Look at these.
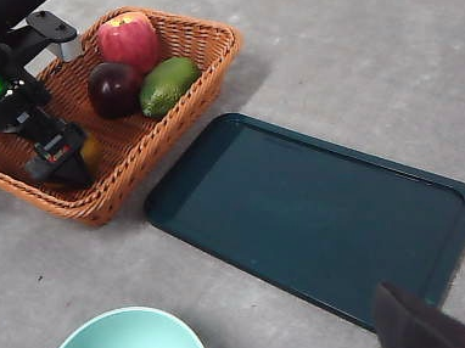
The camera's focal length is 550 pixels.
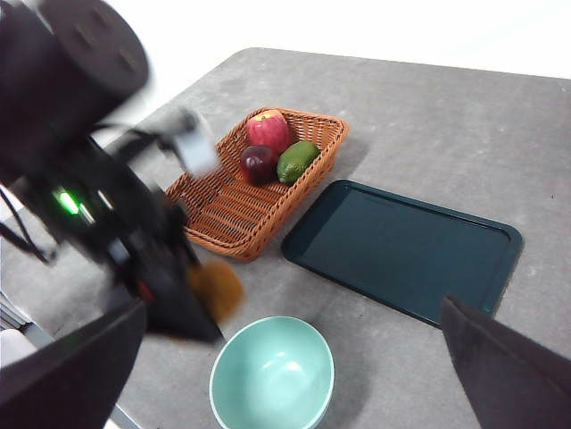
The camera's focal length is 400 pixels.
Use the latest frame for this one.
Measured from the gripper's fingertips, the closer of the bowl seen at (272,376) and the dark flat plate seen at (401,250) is the bowl.
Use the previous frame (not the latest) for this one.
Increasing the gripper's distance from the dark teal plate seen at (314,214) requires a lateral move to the left.
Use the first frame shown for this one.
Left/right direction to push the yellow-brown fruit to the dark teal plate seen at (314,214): right.
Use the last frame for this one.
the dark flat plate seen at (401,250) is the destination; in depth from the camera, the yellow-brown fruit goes farther
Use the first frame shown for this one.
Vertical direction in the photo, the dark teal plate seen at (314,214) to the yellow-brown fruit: up.
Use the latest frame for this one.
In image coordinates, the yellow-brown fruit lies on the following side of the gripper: left.
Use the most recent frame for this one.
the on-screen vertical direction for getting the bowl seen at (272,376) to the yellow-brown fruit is up
